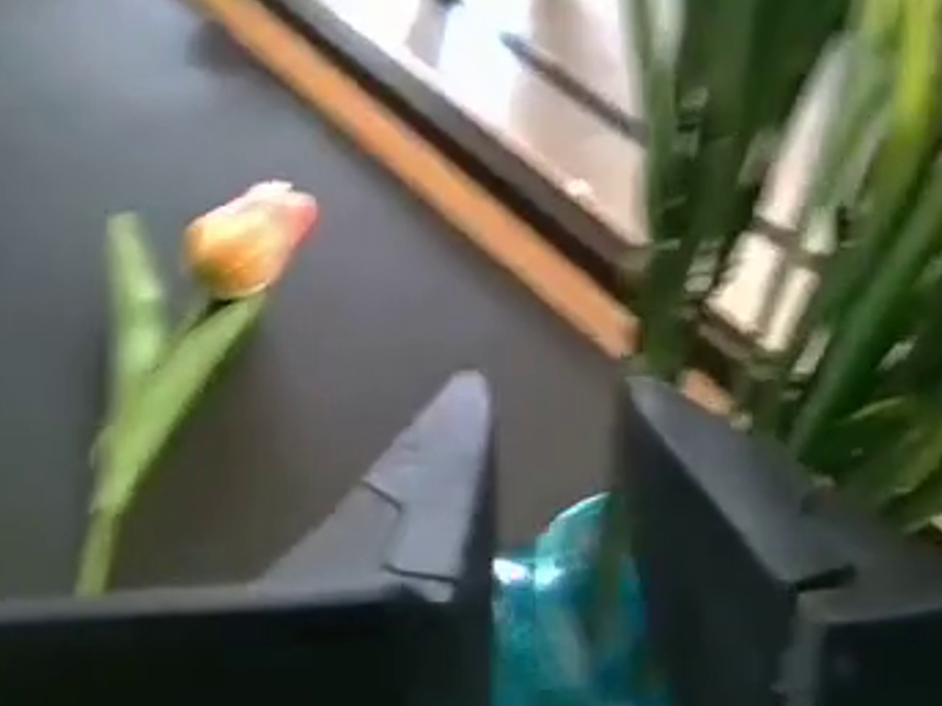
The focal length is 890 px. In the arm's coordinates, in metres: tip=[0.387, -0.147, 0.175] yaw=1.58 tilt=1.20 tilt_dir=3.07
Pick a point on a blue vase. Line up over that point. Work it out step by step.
Blue vase: at (578, 690)
Going straight down, the gripper lands: below the picture
Gap right in the picture ~ 0.013 m
Gap up in the picture ~ -0.009 m, ignoring height (the point only appears above the landing spot because of the viewpoint)
Picture right, in the arm's axes = (cos(yaw), sin(yaw)) = (cos(1.58), sin(1.58)) = (-0.009, 1.000)
Picture up, in the arm's axes = (-sin(yaw), cos(yaw)) = (-1.000, -0.009)
Move = gap right * picture right + gap up * picture up = 0.013 * (-0.009, 1.000) + (-0.009) * (-1.000, -0.009) = (0.009, 0.013) m
New position = tip + move = (0.387, -0.147) + (0.009, 0.013) = (0.396, -0.134) m
Length of the move = sqrt(0.009**2 + 0.013**2) = 0.016 m
Already lined up (within 0.02 m)? 0.016 < 0.02, so yes
